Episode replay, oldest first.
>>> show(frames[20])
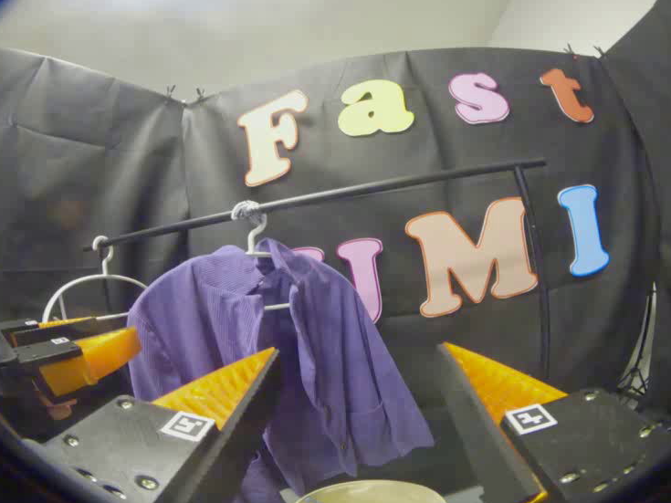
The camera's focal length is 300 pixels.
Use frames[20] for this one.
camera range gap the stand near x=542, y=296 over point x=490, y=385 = 12 in
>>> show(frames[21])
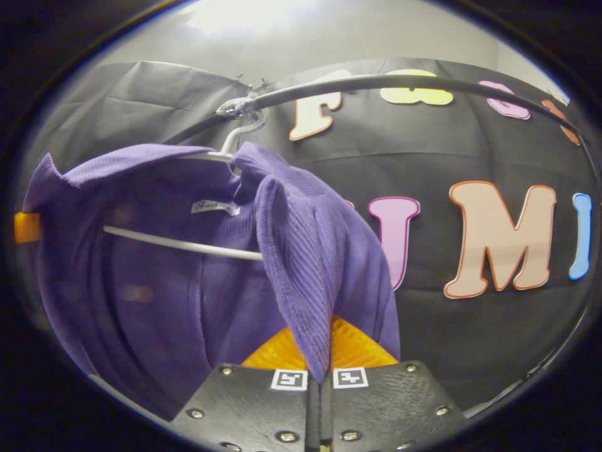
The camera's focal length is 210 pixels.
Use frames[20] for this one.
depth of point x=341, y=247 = 32 in
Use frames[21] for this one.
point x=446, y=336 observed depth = 13 in
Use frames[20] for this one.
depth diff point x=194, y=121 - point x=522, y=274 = 11 in
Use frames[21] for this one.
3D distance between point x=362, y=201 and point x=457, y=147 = 12 in
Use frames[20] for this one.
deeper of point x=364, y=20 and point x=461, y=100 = point x=364, y=20
